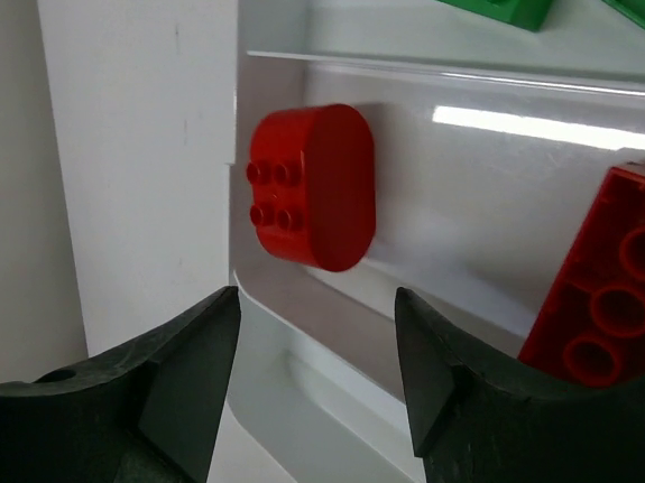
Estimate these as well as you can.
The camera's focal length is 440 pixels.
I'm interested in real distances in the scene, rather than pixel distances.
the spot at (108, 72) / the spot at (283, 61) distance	25 cm.
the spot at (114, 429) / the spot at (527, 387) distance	6 cm.
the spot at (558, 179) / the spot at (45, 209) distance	63 cm.
